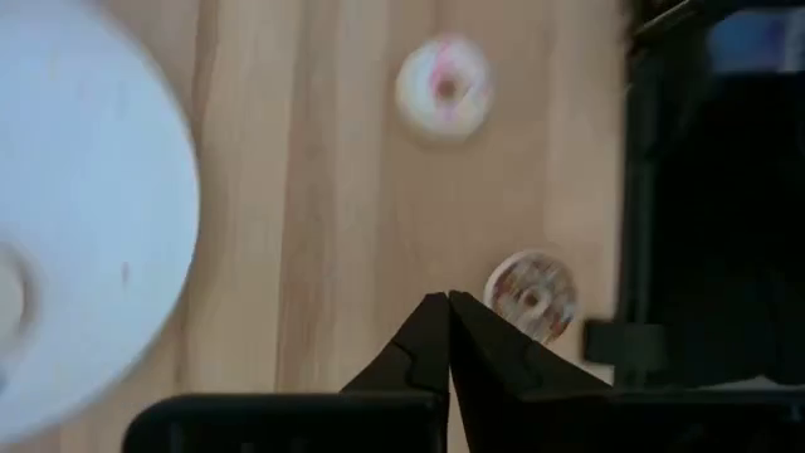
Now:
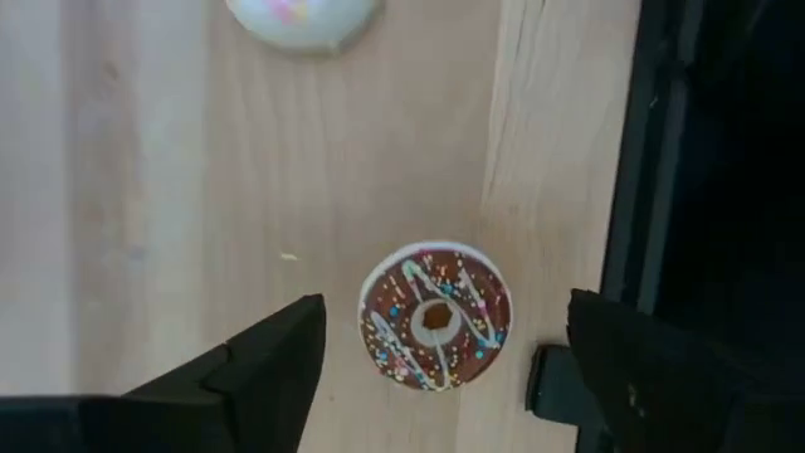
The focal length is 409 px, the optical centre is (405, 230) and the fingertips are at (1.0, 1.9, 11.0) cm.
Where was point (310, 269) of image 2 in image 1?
[445, 274]
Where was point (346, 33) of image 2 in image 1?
[471, 132]
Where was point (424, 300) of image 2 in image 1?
[526, 288]
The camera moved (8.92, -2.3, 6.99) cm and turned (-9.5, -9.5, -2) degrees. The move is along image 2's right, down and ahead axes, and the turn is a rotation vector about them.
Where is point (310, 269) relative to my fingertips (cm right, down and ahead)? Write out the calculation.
In image 1: (445, 274)
Lens distortion: small
Without the rotation = (445, 274) rotated by (9.5, 9.5, 2) degrees = (515, 209)
Disparity in x = 515 - 310 = 205 px
Pixels from centre = 515 - 405 = 110 px
Depth = (focal length * move right - pixels from centre * move ahead) / disparity = (409 * 8.92 - 110 * 6.99) / 205 = (3648.28 - 768.9) / 205 = 2879.38 / 205 = 14.0 cm
Right of the camera = (x - centre x) * depth / focal length = (310 - 405) * 14.0 / 409 = -3.3 cm
Down from the camera = (y - centre y) * depth / focal length = (269 - 230) * 14.0 / 409 = 1.3 cm
Offset = (right, down, depth) - fingertips = (-3.3, 1.3, 14.0) - (1.0, 1.9, 11.0) = (-4.3, -0.6, 3.0) cm
Would closing now pinch that exact spot? no
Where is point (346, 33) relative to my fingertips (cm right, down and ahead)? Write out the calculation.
In image 1: (471, 132)
Lens distortion: small
Without the rotation = (471, 132) rotated by (9.5, 9.5, 2) degrees = (554, 54)
Disparity in x = 554 - 346 = 208 px
Pixels from centre = 554 - 405 = 149 px
Depth = (focal length * move right - pixels from centre * move ahead) / disparity = (409 * 8.92 - 149 * 6.99) / 208 = (3648.28 - 1041.51) / 208 = 2606.77 / 208 = 12.5 cm
Right of the camera = (x - centre x) * depth / focal length = (346 - 405) * 12.5 / 409 = -1.8 cm
Down from the camera = (y - centre y) * depth / focal length = (33 - 230) * 12.5 / 409 = -6.0 cm
Offset = (right, down, depth) - fingertips = (-1.8, -6.0, 12.5) - (1.0, 1.9, 11.0) = (-2.8, -7.9, 1.5) cm
Would closing now pinch that exact spot? no
